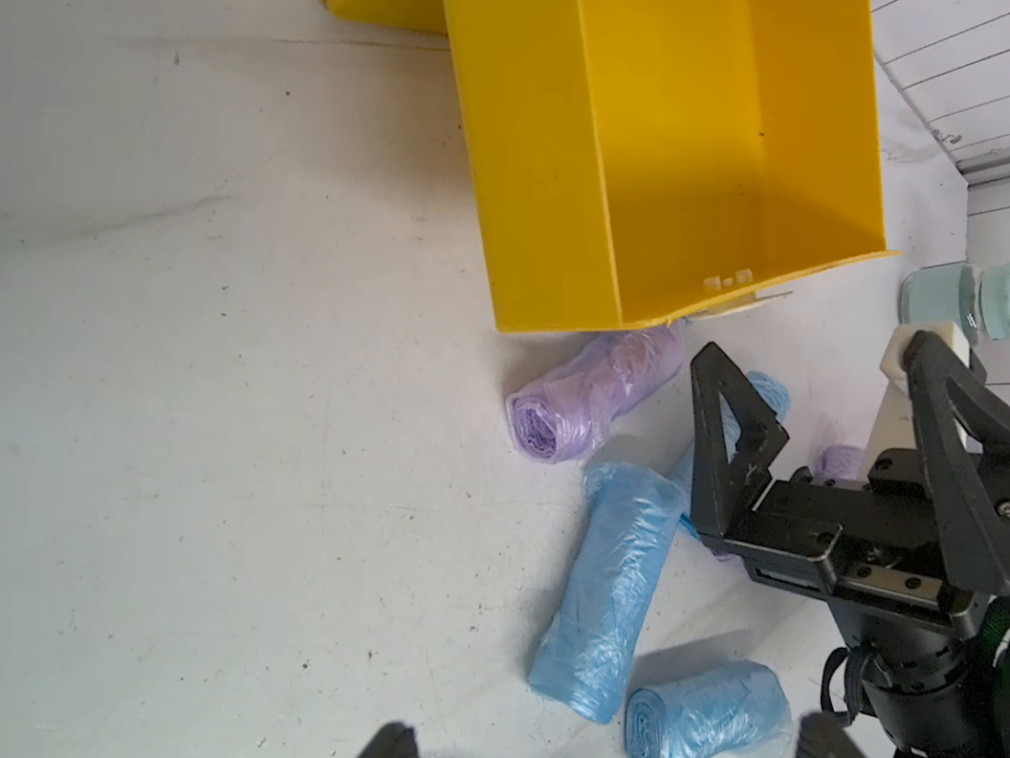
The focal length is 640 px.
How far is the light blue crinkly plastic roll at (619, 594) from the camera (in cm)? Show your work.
Real size ≈ 4.0 cm
Edge pixels: (569, 578), (649, 604)
Apparent size = √((649 − 569)² + (604 − 578)²) = 84 px
Distance from the camera = focal length × real size / apparent size = 640 × 4.0 / 84 = 30.5 cm
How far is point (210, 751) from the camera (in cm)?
21.0
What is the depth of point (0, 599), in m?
0.177
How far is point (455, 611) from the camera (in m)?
0.276
